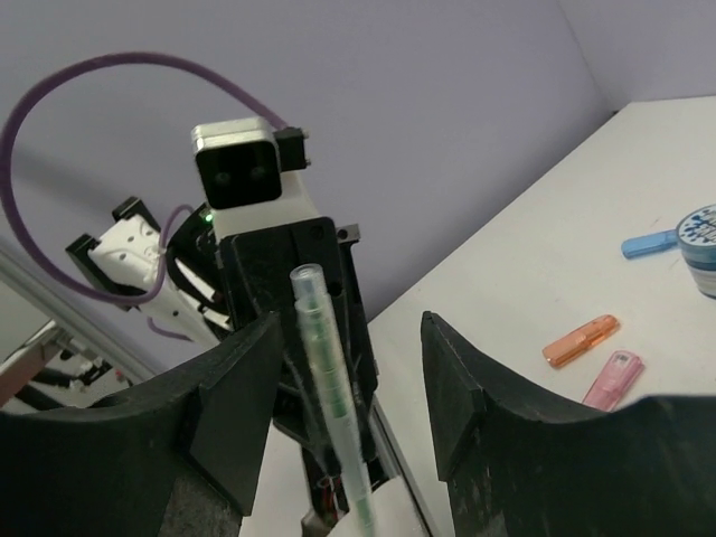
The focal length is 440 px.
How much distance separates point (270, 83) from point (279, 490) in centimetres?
61.9

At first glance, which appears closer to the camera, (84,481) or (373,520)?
(84,481)

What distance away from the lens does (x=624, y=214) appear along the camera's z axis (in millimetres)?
599

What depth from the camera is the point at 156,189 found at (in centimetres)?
68.3

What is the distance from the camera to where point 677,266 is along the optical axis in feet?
1.567

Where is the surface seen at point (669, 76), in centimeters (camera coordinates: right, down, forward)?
(50.1, -31.4, 72.1)

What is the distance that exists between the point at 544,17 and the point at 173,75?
654mm

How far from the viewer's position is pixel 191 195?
0.698 metres

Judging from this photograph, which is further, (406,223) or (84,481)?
(406,223)

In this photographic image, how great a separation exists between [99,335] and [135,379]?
0.101 m

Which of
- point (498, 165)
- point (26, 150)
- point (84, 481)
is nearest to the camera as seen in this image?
point (84, 481)

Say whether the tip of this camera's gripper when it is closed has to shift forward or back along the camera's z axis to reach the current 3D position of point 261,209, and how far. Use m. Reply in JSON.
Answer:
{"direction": "forward", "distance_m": 0.093}

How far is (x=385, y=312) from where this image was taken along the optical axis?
818mm

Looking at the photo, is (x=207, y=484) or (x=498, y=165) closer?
(x=207, y=484)

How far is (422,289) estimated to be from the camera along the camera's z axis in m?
0.800

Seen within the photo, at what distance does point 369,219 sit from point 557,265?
1.127 feet

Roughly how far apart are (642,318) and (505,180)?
0.466 m

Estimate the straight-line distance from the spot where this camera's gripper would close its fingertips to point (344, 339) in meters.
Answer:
0.052

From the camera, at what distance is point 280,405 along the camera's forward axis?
22.0 centimetres

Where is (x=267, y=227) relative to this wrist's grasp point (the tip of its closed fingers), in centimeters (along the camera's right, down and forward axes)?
(-4.8, -4.0, 8.9)

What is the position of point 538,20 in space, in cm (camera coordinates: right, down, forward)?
(31.3, -44.8, 79.6)

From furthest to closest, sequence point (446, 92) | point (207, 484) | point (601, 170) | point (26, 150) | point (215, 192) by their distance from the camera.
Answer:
point (446, 92) → point (601, 170) → point (26, 150) → point (215, 192) → point (207, 484)

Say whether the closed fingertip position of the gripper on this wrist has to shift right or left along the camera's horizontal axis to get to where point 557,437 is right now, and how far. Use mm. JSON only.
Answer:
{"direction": "right", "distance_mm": 25}

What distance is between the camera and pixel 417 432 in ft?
1.770

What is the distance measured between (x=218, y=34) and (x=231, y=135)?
21.74 inches

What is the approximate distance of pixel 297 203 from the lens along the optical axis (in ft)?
0.812

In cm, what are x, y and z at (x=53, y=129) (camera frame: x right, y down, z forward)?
(-45.4, -19.6, 62.5)
